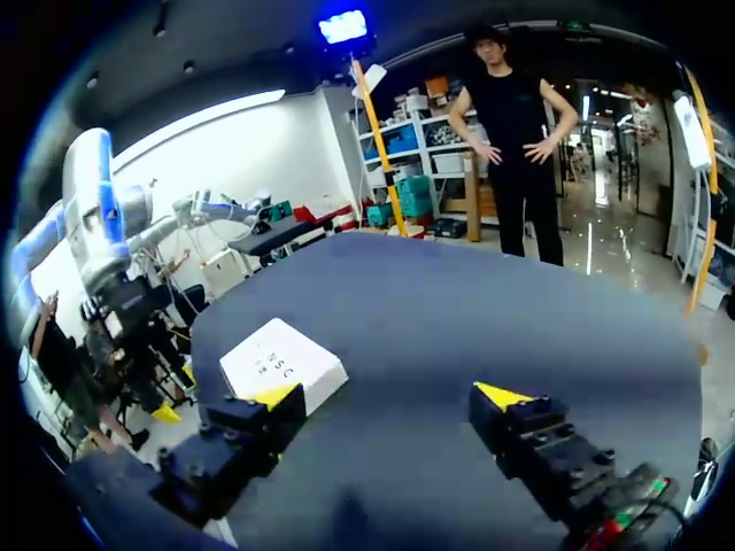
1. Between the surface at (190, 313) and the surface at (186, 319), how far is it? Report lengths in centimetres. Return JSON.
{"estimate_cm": 6.6}
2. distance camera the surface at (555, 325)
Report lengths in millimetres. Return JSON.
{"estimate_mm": 298}
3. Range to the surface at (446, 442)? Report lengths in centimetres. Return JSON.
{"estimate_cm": 21.2}
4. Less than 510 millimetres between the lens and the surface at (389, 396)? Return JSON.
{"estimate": true}
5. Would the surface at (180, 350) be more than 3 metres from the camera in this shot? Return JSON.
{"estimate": false}
